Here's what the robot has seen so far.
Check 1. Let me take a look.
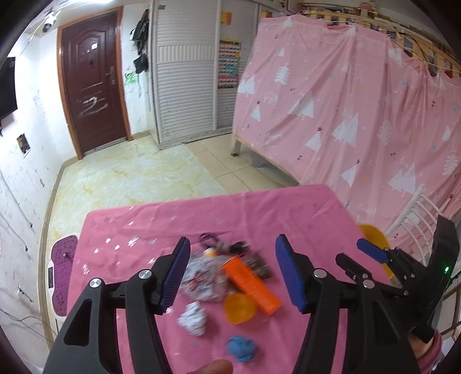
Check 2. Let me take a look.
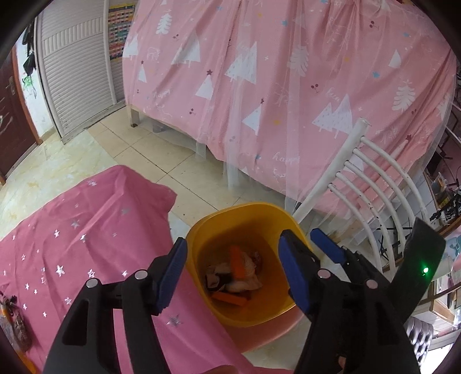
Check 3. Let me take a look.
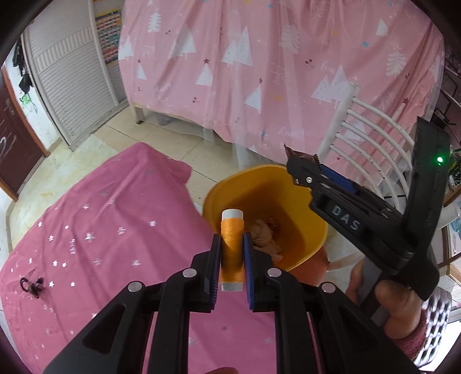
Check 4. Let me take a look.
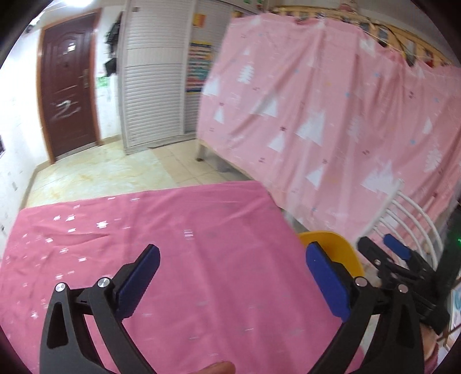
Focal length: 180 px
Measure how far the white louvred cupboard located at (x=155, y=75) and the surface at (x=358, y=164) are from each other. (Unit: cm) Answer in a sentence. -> The real-world distance between the white louvred cupboard located at (x=155, y=75) and the surface at (x=358, y=164) is approximately 201.4 centimetres.
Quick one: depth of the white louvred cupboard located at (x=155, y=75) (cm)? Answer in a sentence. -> The white louvred cupboard located at (x=155, y=75) lies at roughly 145.4 centimetres from the camera.
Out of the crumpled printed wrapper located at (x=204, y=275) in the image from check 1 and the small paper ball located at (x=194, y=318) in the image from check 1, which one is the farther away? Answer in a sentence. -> Of the crumpled printed wrapper located at (x=204, y=275) in the image from check 1 and the small paper ball located at (x=194, y=318) in the image from check 1, the more distant from the viewpoint is the crumpled printed wrapper.
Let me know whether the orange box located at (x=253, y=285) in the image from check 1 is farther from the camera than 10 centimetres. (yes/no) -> yes
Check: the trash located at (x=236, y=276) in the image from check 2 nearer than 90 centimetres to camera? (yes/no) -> yes
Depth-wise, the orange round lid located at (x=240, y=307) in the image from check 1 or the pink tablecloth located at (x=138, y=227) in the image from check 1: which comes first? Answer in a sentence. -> Of the orange round lid located at (x=240, y=307) in the image from check 1 and the pink tablecloth located at (x=138, y=227) in the image from check 1, the camera is closer to the orange round lid.
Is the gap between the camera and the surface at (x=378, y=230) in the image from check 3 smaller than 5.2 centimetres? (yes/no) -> no
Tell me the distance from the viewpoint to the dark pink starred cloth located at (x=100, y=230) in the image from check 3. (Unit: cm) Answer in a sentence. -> The dark pink starred cloth located at (x=100, y=230) in the image from check 3 lies at roughly 17.7 centimetres from the camera.
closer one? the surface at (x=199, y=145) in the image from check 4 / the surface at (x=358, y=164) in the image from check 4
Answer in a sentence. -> Between the surface at (x=199, y=145) in the image from check 4 and the surface at (x=358, y=164) in the image from check 4, the one closer to the camera is the surface at (x=358, y=164) in the image from check 4.
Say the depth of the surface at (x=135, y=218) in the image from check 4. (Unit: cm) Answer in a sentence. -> Looking through the camera, the surface at (x=135, y=218) in the image from check 4 is about 24.1 centimetres away.
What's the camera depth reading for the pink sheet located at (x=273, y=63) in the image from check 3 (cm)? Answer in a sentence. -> Looking through the camera, the pink sheet located at (x=273, y=63) in the image from check 3 is about 63.3 centimetres away.
